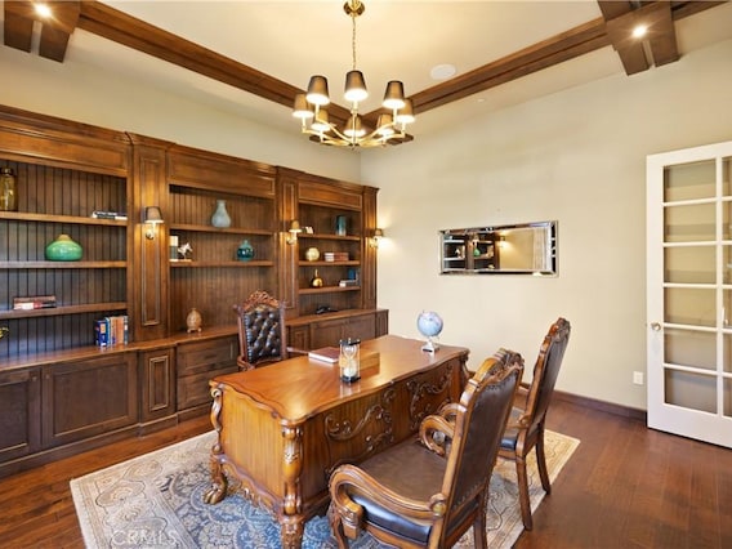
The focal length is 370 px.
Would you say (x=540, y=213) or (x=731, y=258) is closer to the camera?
(x=731, y=258)

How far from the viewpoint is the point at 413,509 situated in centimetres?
137

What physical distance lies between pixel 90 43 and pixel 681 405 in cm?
575

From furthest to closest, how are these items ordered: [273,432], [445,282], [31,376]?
1. [445,282]
2. [31,376]
3. [273,432]

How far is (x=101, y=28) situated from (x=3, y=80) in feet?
3.25

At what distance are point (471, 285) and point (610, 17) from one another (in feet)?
9.33

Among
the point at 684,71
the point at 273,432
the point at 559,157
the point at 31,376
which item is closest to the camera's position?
the point at 273,432

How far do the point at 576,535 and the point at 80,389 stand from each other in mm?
3511

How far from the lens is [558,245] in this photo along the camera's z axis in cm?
397

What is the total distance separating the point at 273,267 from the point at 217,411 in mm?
2544

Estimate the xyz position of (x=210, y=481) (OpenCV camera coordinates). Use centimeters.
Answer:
(-104, 138, 247)

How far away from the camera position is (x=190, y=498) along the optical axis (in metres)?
2.29

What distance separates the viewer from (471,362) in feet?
15.4

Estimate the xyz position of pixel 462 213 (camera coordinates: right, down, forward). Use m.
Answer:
(1.22, -0.78, 4.76)

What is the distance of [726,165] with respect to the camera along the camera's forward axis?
307cm

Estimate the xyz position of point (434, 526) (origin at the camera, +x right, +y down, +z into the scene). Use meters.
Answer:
(0.25, 0.90, 1.34)

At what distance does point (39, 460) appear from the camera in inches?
106

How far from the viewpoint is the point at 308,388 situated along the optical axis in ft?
6.66

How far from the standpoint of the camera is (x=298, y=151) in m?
5.16

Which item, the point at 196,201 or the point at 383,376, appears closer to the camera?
the point at 383,376

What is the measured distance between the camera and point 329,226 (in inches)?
219

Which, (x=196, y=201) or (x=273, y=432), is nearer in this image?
(x=273, y=432)

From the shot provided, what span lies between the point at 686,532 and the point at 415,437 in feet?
4.95
